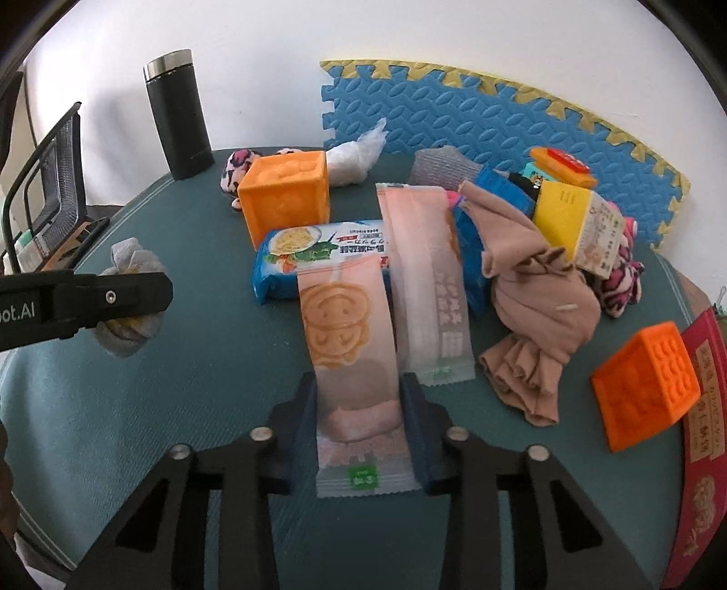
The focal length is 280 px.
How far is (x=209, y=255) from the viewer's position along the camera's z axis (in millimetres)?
190

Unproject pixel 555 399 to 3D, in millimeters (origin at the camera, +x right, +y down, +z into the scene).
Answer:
(100, 46, 111)

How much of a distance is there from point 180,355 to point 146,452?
0.062 meters

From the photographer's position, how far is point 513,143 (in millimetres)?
272

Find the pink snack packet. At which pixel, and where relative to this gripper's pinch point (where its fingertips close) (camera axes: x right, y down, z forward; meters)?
(350, 345), offset (-0.005, -0.021, -0.011)

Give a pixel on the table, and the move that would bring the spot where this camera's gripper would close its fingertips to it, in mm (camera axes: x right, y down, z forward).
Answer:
(182, 409), offset (-93, 16, -11)

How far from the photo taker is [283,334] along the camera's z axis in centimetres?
14.7

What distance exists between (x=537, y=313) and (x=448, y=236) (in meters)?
0.060

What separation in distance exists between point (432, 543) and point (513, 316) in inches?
4.31

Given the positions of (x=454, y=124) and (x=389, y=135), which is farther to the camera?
(x=389, y=135)

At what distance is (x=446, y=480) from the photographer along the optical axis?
0.206 feet

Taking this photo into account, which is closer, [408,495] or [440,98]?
[408,495]

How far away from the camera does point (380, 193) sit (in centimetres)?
15.2

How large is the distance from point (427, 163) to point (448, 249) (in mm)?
117

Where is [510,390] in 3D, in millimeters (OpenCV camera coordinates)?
(74, 40, 117)

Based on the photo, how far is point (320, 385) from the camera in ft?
0.375

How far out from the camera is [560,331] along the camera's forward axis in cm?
10.5

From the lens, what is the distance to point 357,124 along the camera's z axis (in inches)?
13.20

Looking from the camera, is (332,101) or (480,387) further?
(332,101)
